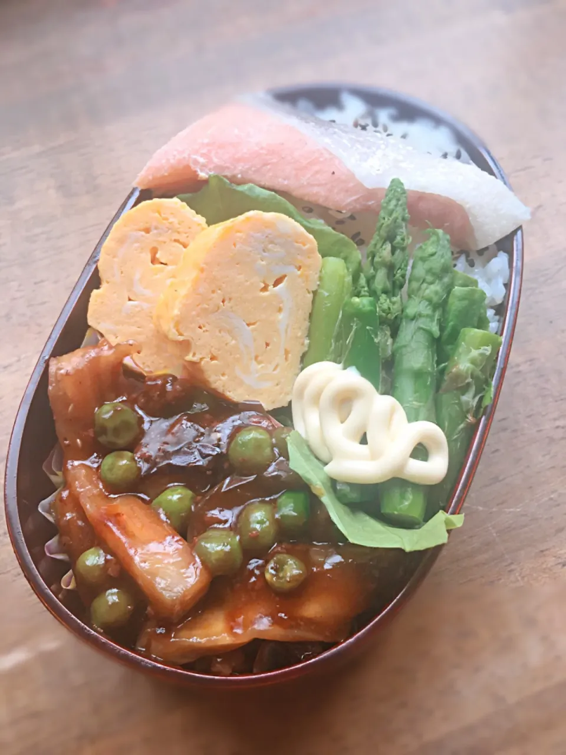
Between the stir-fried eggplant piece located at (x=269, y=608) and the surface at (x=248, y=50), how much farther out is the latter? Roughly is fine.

About 5 in

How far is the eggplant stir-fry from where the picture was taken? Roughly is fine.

About 9 in

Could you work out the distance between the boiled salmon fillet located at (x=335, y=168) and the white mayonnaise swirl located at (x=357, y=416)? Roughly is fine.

About 3 in

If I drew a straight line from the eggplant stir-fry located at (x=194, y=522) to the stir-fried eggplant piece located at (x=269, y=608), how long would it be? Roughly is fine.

About 1 in

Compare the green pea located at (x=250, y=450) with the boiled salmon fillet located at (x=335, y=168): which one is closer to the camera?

The green pea

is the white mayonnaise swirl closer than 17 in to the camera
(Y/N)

Y

